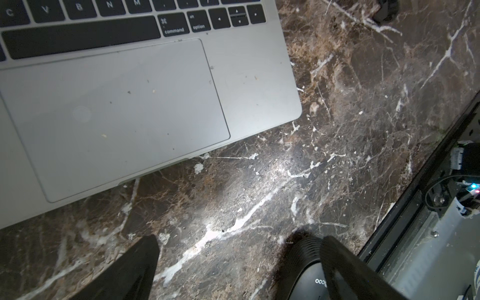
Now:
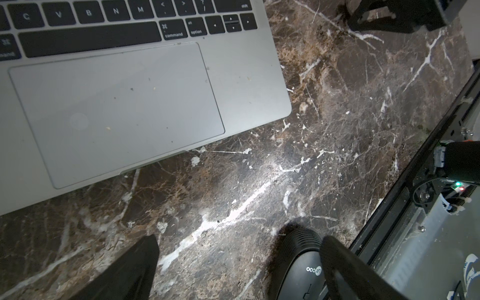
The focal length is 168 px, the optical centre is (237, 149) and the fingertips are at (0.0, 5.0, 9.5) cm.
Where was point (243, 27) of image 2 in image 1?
[251, 20]
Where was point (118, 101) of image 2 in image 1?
[113, 106]
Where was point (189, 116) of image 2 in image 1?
[192, 121]
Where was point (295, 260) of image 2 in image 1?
[303, 271]
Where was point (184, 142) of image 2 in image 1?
[186, 150]
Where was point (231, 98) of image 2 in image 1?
[237, 99]
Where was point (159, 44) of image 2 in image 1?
[158, 41]
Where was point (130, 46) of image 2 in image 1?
[126, 44]
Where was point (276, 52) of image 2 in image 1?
[286, 47]
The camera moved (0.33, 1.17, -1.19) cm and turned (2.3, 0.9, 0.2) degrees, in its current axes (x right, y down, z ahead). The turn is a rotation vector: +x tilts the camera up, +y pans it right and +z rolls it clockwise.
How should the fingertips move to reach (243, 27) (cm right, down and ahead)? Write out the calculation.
Same point in image 1: (251, 20)
Lens distortion: small
With the camera's turn undone = (251, 20) rotated by (-2.3, -0.9, -0.2) degrees = (248, 31)
Parallax in x = 248 − 243 = 5 px, too small to triangulate
Estimated depth ≈ 17.5 cm
Right of the camera ≈ 0.6 cm
Down from the camera ≈ -12.0 cm
From the fingertips = (right, down, depth) − fingertips = (0.6, -12.0, 17.5) − (0.0, 5.0, 9.5) = (0.6, -17.0, 8.0) cm
Between the fingers? no
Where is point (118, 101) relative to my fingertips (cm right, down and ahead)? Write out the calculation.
Same point in image 1: (113, 106)
Lens distortion: small
With the camera's turn undone = (113, 106) rotated by (-2.3, -0.9, -0.2) degrees = (110, 113)
Parallax in y = 113 − 101 = 12 px
Pixels from centre = 113 − 149 = -36 px
Depth = (focal length × move down − pixels from centre × move ahead) ÷ parallax = (168 × 1.17 − (-36) × (-1.19)) ÷ 12 = (196.56 − 42.84) ÷ 12 = 153.72 ÷ 12 = 12.8 cm
Right of the camera ≈ -9.1 cm
Down from the camera ≈ -3.4 cm
From the fingertips = (right, down, depth) − fingertips = (-9.1, -3.4, 12.8) − (0.0, 5.0, 9.5) = (-9.1, -8.4, 3.3) cm
Between the fingers? no
